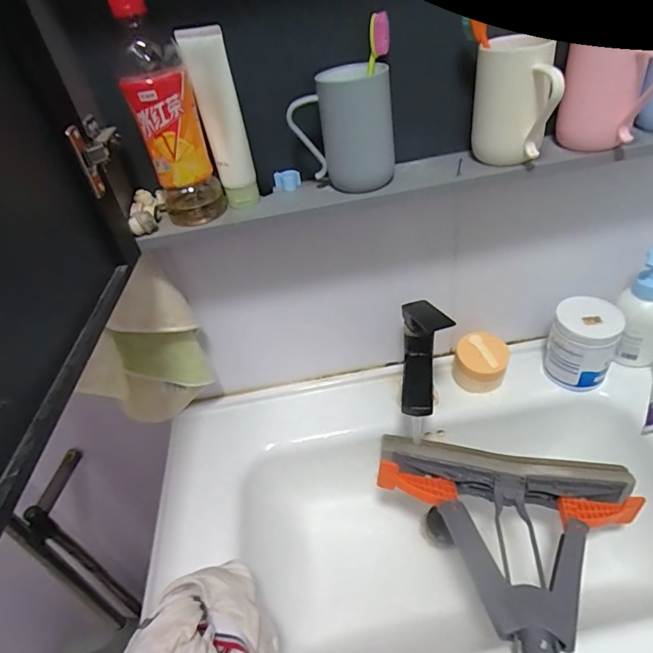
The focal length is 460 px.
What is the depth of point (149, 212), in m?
0.508
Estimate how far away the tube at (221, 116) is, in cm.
48.6
